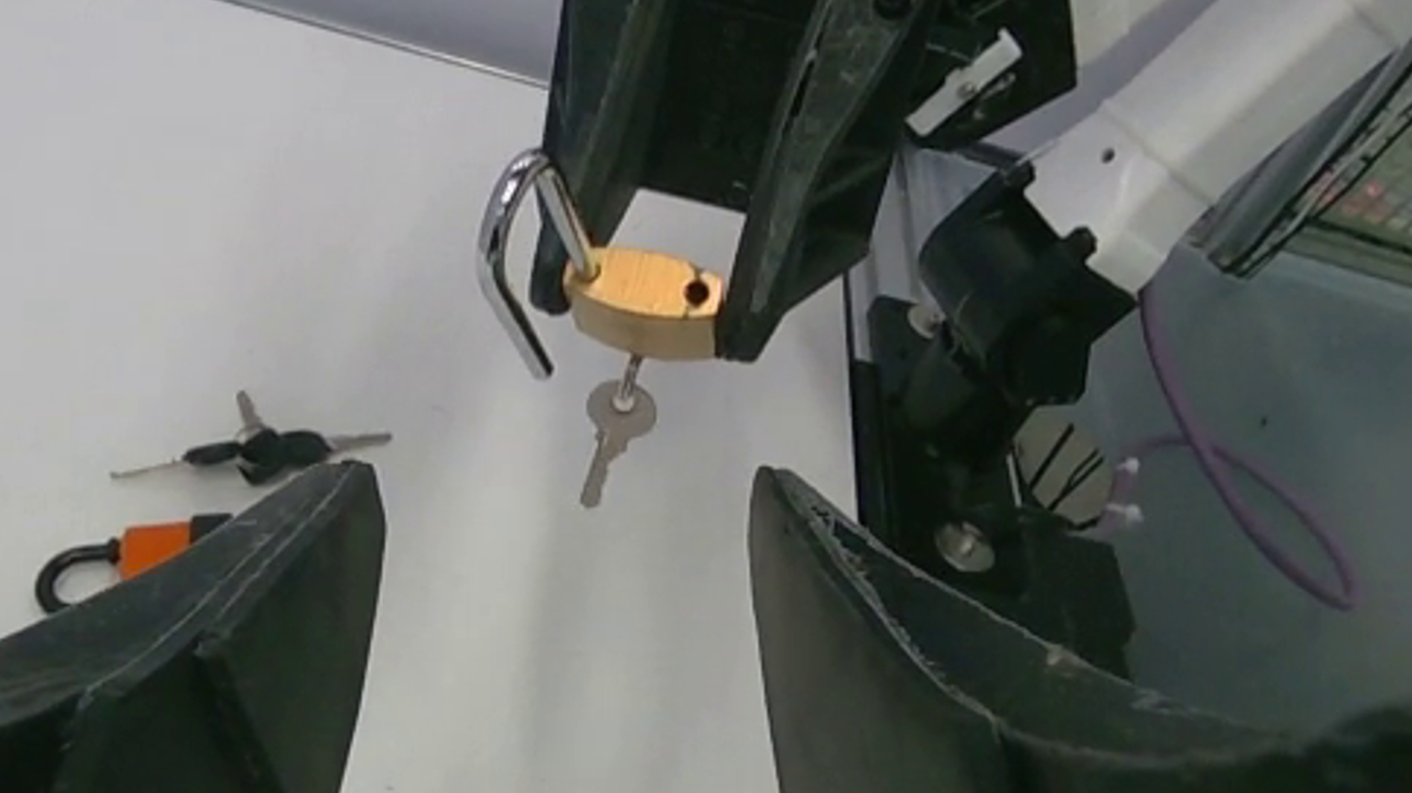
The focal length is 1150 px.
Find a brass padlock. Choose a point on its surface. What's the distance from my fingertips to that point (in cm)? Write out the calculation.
Where the fingertips would meet: at (560, 482), depth ≈ 15.0 cm
Brass padlock: at (646, 304), depth ≈ 21.2 cm
Ahead = object depth - fingertip depth = 21.2 - 15.0 = 6.2 cm
Right of the fingertips ≈ 1.4 cm
Down from the fingertips ≈ -2.6 cm
Straight-line distance = sqrt(ahead^2 + right^2 + down^2) = sqrt(6.2^2 + 1.4^2 + (-2.6)^2) = 6.9 cm
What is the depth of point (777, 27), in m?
0.267
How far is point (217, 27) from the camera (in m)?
0.724
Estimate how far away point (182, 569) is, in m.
0.102
